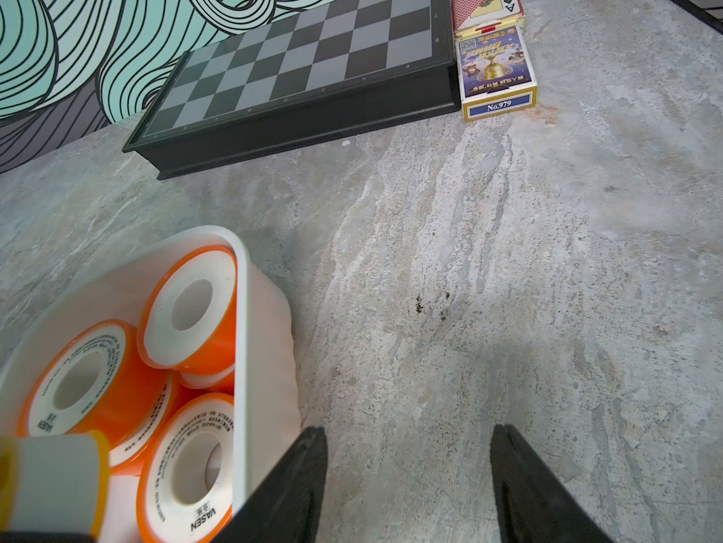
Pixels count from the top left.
(1) Scanning the image from right to left, would you reach the orange-rimmed sealing tape at column 96, row 389 after or before the gripper?
Solution: after
(2) Would the orange-rimmed white-faced spool at column 186, row 340 mostly fit inside a crop of the image's left half?
Solution: yes
(3) Would the orange-rimmed white-faced spool at column 186, row 340 have to move leftward in the picture to reach its centre?
Solution: no
